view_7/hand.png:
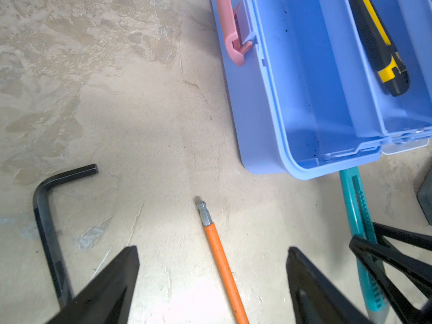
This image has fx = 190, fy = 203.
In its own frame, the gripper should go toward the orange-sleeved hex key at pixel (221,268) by one centimetre right and nine centimetres down.
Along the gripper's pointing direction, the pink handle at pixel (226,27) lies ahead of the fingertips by twelve centimetres.
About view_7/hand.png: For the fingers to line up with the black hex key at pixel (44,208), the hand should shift twelve centimetres left.
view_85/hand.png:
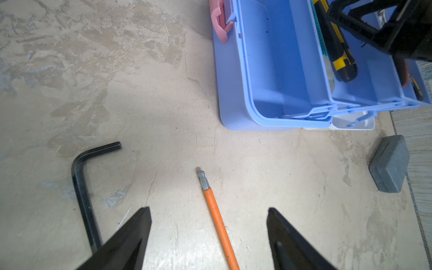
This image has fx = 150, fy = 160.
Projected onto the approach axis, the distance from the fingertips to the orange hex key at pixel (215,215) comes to six centimetres.
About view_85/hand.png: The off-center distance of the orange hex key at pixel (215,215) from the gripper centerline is one centimetre right.
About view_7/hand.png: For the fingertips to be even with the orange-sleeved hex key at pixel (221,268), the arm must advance five centimetres.
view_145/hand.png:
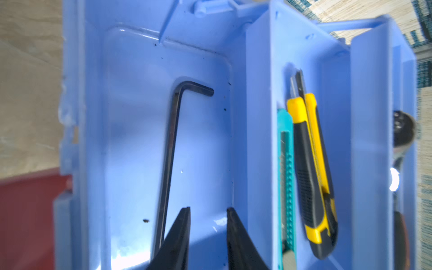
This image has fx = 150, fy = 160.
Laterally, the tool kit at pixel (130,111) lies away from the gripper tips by seven centimetres left.
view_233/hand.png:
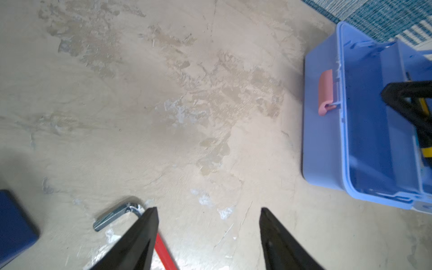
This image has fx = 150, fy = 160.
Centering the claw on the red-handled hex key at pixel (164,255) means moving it five centimetres left and eleven centimetres down.
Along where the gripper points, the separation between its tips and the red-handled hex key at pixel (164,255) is four centimetres.
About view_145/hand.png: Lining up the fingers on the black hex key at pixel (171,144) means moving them three centimetres left and one centimetre up.
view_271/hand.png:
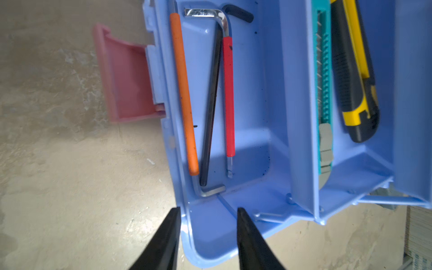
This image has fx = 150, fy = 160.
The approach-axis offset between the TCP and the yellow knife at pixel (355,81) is eight centimetres.
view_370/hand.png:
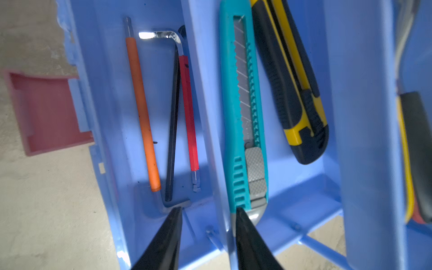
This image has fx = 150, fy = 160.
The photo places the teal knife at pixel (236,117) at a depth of eleven centimetres.
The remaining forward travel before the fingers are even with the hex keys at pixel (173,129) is nine centimetres.
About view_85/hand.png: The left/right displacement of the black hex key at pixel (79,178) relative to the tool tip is twelve centimetres left.
